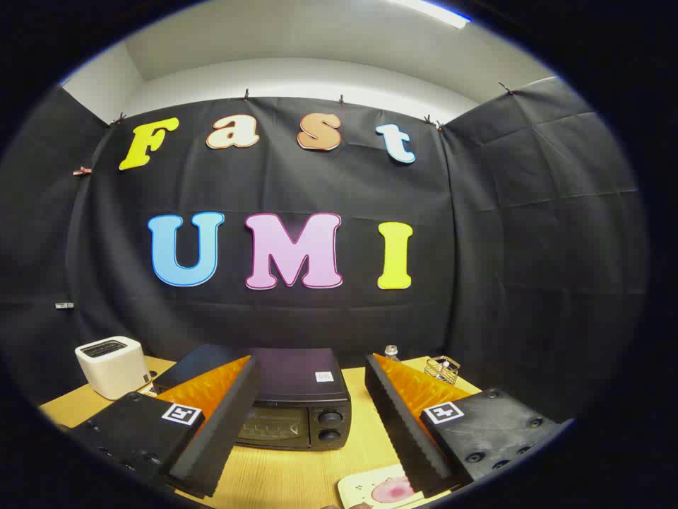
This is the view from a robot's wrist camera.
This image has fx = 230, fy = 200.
Can you measure the black toaster oven at (293, 404) to the point at (400, 184)?
1. 152.1 cm
2. 106.1 cm
=> 2
Is it the black toaster oven at (293, 404) or the point at (219, 315) that's farther from the camera?
1. the point at (219, 315)
2. the black toaster oven at (293, 404)
=> 1
How much distance separates the camera from the point at (474, 300)?
1. 96.8 cm
2. 204.0 cm
=> 1
Compute the depth of the point at (389, 153) in camera coordinates.
1. 55.5 cm
2. 104.5 cm
=> 2
Tell me which of the point at (177, 175) and the point at (406, 183) is more distant from the lens.
1. the point at (406, 183)
2. the point at (177, 175)
=> 1
What is the distance between the camera and the point at (330, 211)?
1. 91.4 cm
2. 345.1 cm
3. 177.6 cm
4. 47.0 cm
=> 1
Along the viewing direction, how far away is the point at (400, 184)?
1. 103.8 cm
2. 46.4 cm
3. 155.2 cm
4. 69.4 cm
=> 1
